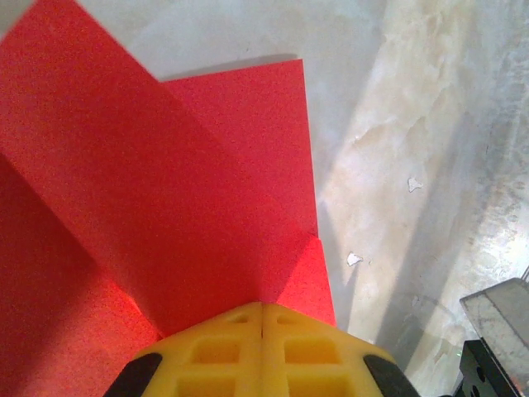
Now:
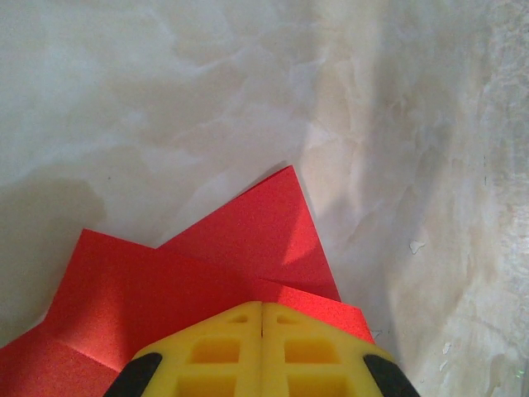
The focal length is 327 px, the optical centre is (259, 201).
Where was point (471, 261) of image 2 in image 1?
[455, 225]
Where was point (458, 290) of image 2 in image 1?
[438, 248]
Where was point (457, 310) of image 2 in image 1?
[432, 268]
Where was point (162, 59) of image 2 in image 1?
out of view
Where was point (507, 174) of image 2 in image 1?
[506, 153]
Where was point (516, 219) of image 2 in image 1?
[500, 202]
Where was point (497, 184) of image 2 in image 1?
[495, 158]
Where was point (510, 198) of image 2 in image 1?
[501, 179]
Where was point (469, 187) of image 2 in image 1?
[472, 148]
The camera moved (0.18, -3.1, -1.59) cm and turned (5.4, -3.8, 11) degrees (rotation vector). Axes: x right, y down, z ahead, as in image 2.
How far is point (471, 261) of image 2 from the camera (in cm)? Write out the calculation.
Match in image 1: (455, 225)
Lens distortion: small
Corrected for the turn = (455, 225) rotated by (-5.4, 3.8, -11) degrees = (491, 216)
Shift in y = 216 - 261 = -45 px
Pixels from centre = 216 - 201 = 15 px
Depth = (focal length * move down - pixels from centre * move ahead) / shift = (327 * (-3.1) - 15 * (-1.59)) / (-45) = (-1013.7 - (-23.85)) / (-45) = -989.85 / (-45) = 22.0 cm
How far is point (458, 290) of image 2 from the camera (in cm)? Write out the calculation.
Match in image 1: (438, 248)
Lens distortion: small
Corrected for the turn = (438, 248) rotated by (-5.4, 3.8, -11) degrees = (479, 243)
Shift in y = 243 - 290 = -47 px
Pixels from centre = 243 - 201 = 42 px
Depth = (focal length * move down - pixels from centre * move ahead) / shift = (327 * (-3.1) - 42 * (-1.59)) / (-47) = (-1013.7 - (-66.78)) / (-47) = -946.92 / (-47) = 20.1 cm
